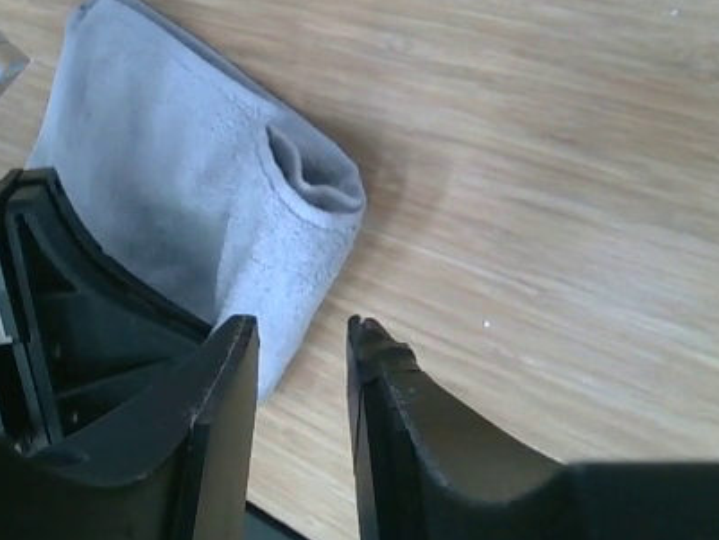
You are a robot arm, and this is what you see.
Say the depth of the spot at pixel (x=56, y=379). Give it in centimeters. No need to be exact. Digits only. 26
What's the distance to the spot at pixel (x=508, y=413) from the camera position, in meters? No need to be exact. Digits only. 0.27
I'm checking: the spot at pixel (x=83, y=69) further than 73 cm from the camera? no
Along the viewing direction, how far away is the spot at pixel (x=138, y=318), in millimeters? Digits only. 259
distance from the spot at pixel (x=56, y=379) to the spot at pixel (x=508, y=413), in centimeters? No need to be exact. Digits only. 17
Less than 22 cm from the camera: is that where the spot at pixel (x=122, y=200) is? no
